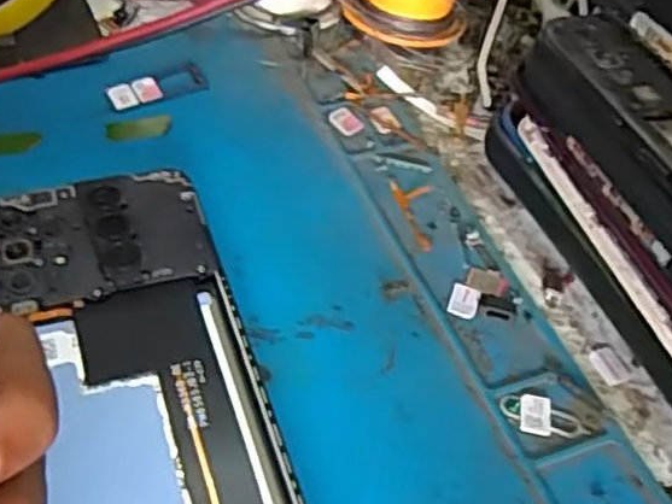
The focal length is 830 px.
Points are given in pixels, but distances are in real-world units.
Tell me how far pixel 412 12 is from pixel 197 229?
5.55 inches

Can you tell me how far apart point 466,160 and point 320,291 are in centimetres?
8.6

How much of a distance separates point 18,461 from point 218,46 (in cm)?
23.9

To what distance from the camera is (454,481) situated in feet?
0.76

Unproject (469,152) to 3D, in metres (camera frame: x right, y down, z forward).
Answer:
(0.050, -0.037, 0.319)

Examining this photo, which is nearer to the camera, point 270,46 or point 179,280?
point 179,280

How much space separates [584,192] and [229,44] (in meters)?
0.16

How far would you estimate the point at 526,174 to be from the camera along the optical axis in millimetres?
275

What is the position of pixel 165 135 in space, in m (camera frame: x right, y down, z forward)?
(-0.063, -0.043, 0.304)

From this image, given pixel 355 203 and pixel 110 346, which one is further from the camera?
pixel 355 203

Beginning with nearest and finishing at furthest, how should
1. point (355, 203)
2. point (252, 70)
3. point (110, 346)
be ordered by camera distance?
point (110, 346) < point (355, 203) < point (252, 70)

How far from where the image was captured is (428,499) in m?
0.23

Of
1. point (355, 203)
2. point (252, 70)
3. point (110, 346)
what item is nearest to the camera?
point (110, 346)

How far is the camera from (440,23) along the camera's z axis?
35.4 cm

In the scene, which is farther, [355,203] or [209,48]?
[209,48]

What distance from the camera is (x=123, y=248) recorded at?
0.26 metres

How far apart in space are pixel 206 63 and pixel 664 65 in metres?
0.17

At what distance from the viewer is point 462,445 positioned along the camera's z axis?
9.42 inches

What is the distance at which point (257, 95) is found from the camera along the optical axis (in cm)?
32.5

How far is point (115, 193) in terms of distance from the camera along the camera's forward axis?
26.9 cm

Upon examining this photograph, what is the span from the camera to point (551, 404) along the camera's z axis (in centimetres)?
25.1

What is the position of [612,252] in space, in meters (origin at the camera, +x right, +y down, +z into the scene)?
(0.079, 0.000, 0.247)

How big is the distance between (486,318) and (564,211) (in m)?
0.04
